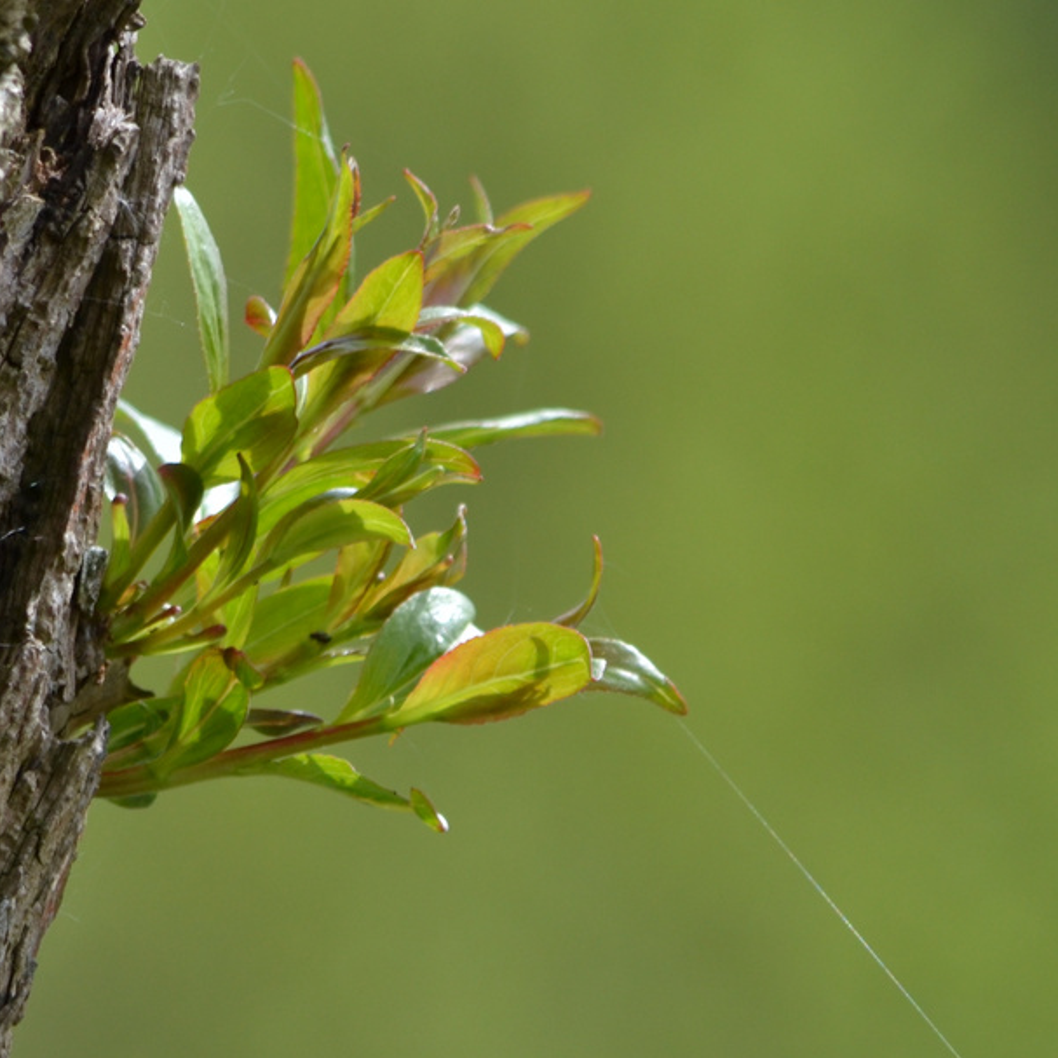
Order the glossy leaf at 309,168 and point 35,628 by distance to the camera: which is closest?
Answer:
Point 35,628.
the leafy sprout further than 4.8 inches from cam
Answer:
Yes.
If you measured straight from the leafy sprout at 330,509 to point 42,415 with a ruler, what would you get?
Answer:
1.2 inches.
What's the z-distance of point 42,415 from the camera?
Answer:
8.1 inches.
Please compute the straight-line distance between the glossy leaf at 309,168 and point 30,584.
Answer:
2.4 inches.
